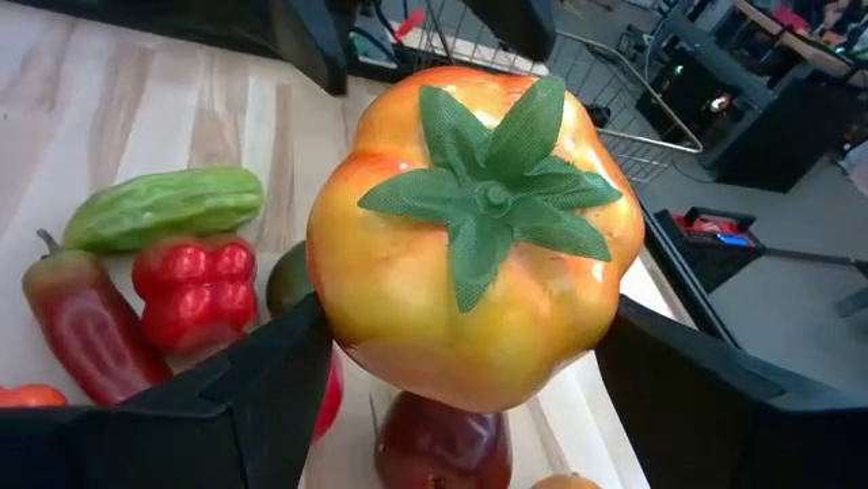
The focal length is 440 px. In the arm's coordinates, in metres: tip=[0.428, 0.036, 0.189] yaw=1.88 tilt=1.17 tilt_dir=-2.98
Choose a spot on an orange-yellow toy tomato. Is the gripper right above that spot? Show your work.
Orange-yellow toy tomato: pixel (475, 224)
Spot straight below the gripper: (474, 316)
Offset right in the picture ≈ -0.013 m
Offset up in the picture ≈ -0.005 m (measured parallel to the ground, though from here the point appears above the landing spot)
Picture right, in the arm's axes = (cos(yaw), sin(yaw)) = (cos(1.88), sin(1.88)) = (-0.304, 0.953)
Picture up, in the arm's axes = (-sin(yaw), cos(yaw)) = (-0.953, -0.304)
Move = offset right × picture right + offset up × picture up = -0.013 × (-0.304, 0.953) + (-0.005) × (-0.953, -0.304) = (0.009, -0.011) m
Goal = tip + move = (0.428, 0.036) + (0.009, -0.011) = (0.437, 0.025) m
Length of the move = √(0.009² + (-0.011)²) = 0.014 m
Lined up (within 0.02 m)? 0.014 < 0.02, so yes
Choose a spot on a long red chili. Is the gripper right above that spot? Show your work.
Long red chili: pixel (83, 311)
Spot straight below the gripper: (474, 316)
Offset right in the picture ≈ -0.151 m
Offset up in the picture ≈ 0.069 m
Picture right, in the arm's axes = (cos(yaw), sin(yaw)) = (cos(1.88), sin(1.88)) = (-0.304, 0.953)
Picture up, in the arm's axes = (-sin(yaw), cos(yaw)) = (-0.953, -0.304)
Move = offset right × picture right + offset up × picture up = -0.151 × (-0.304, 0.953) + 0.069 × (-0.953, -0.304) = (-0.020, -0.165) m
Goal = tip + move = (0.428, 0.036) + (-0.020, -0.165) = (0.408, -0.129) m
Length of the move = √((-0.020)² + (-0.165)²) = 0.166 m
Lined up (within 0.02 m)? 0.166 ≥ 0.02, so no
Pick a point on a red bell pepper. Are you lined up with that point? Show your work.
Red bell pepper: pixel (194, 272)
Spot straight below the gripper: (474, 316)
Offset right in the picture ≈ -0.100 m
Offset up in the picture ≈ 0.082 m
Picture right, in the arm's axes = (cos(yaw), sin(yaw)) = (cos(1.88), sin(1.88)) = (-0.304, 0.953)
Picture up, in the arm's axes = (-sin(yaw), cos(yaw)) = (-0.953, -0.304)
Move = offset right × picture right + offset up × picture up = -0.100 × (-0.304, 0.953) + 0.082 × (-0.953, -0.304) = (-0.048, -0.120) m
Goal = tip + move = (0.428, 0.036) + (-0.048, -0.120) = (0.380, -0.084) m
Length of the move = √((-0.048)² + (-0.120)²) = 0.129 m
Lined up (within 0.02 m)? 0.129 ≥ 0.02, so no
